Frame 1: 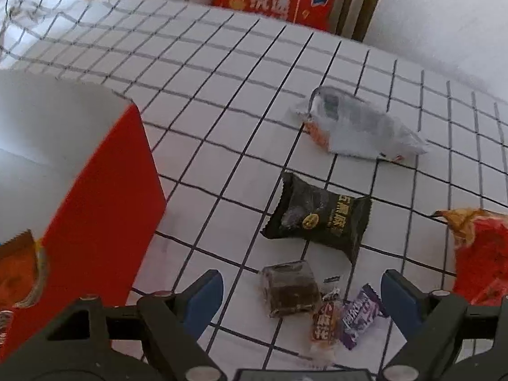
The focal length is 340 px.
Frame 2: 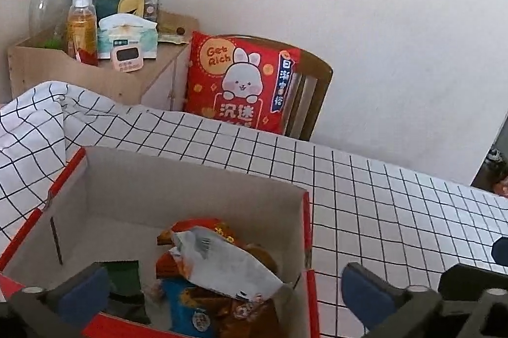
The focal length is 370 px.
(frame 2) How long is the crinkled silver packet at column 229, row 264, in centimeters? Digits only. 10.7
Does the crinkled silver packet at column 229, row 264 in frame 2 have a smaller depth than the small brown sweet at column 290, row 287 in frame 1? No
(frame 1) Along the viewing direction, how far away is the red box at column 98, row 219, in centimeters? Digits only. 15.5
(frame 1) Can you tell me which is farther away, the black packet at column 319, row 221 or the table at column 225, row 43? table
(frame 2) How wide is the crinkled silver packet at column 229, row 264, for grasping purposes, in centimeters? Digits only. 5.0
